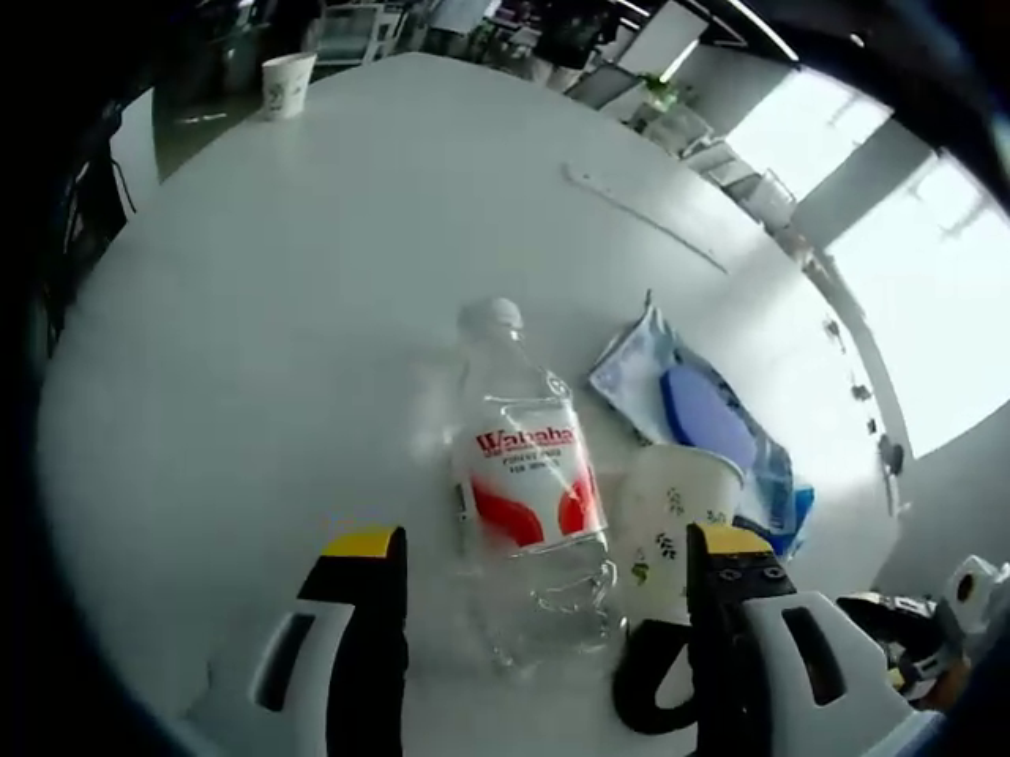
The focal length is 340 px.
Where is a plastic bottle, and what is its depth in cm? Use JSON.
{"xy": [531, 516], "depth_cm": 10.6}
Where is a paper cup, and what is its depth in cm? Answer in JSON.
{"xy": [679, 484], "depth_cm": 14.1}
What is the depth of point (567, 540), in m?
0.106
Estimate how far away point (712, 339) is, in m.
0.320
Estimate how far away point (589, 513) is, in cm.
11.5
